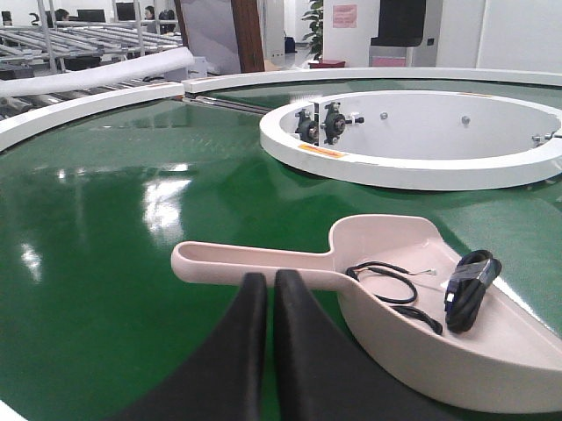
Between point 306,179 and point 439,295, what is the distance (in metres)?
0.312

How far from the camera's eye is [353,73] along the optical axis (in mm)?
1648

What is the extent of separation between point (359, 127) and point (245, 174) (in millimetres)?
526

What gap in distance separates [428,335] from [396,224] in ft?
0.651

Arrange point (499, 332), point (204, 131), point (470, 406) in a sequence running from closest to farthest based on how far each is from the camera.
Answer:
point (470, 406) → point (499, 332) → point (204, 131)

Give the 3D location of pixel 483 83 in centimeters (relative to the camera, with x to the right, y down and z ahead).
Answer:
(73.0, -36.8, 146.8)

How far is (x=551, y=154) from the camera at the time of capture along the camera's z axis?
626 mm

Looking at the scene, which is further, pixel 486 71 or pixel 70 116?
pixel 486 71

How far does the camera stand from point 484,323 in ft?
1.150

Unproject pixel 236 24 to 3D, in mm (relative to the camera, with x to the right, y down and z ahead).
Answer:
(-133, -736, 1905)

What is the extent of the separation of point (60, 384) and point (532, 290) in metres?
0.397

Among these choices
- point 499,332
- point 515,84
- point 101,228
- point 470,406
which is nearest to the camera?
point 470,406

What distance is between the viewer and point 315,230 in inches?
20.25

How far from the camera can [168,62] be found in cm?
175.8

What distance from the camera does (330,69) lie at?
165.5 cm

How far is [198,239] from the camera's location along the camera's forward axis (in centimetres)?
49.6

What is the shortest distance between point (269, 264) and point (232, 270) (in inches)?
1.33

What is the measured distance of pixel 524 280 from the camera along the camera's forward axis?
408 millimetres

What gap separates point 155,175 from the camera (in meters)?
0.698

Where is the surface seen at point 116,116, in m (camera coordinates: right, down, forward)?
(-0.384, -0.195, 1.110)

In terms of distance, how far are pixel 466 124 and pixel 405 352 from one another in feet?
3.037

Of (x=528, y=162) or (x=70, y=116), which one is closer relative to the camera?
(x=528, y=162)

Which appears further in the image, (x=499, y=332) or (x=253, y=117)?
(x=253, y=117)
